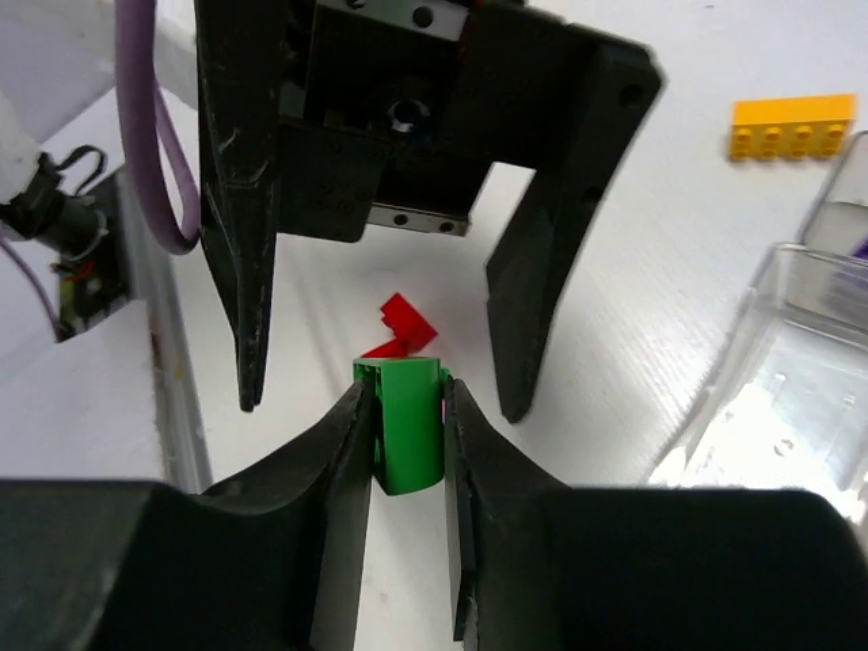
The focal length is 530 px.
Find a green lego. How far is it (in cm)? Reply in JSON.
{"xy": [408, 461], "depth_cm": 13.1}
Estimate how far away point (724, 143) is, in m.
0.365
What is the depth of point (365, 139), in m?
0.177
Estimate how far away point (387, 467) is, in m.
0.129
